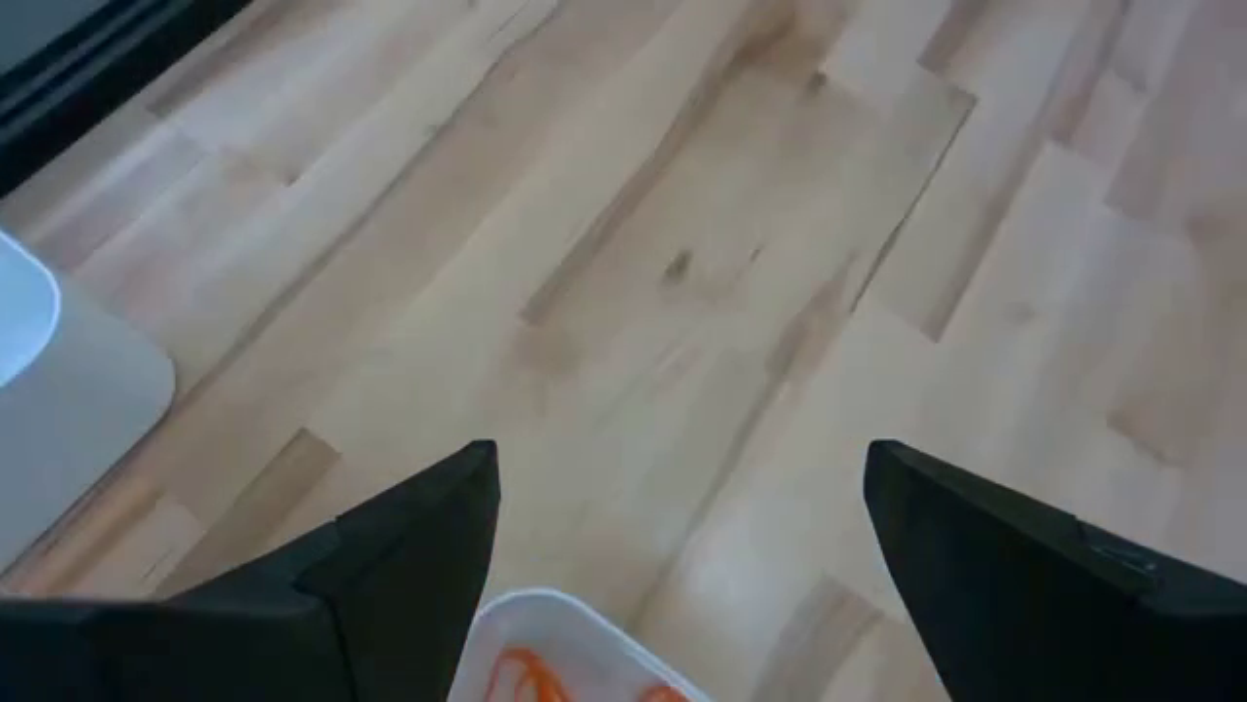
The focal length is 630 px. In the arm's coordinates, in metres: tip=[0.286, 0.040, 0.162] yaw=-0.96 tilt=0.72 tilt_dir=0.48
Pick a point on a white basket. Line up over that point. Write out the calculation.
White basket: pixel (573, 644)
Going straight down, the gripper lands at: (610, 543)
Error right in the picture ≈ -0.015 m
Error up in the picture ≈ -0.040 m
Picture right, in the arm's axes = (cos(yaw), sin(yaw)) = (cos(-0.96), sin(-0.96)) = (0.574, -0.819)
Picture up, in the arm's axes = (-sin(yaw), cos(yaw)) = (0.819, 0.574)
Move = error right × picture right + error up × picture up = -0.015 × (0.574, -0.819) + (-0.040) × (0.819, 0.574) = (-0.041, -0.011) m
Target = tip + move = (0.286, 0.040) + (-0.041, -0.011) = (0.245, 0.029) m
Distance to move = √((-0.041)² + (-0.011)²) = 0.042 m
Lined up before moving (within 0.02 m)? 0.042 ≥ 0.02, so no
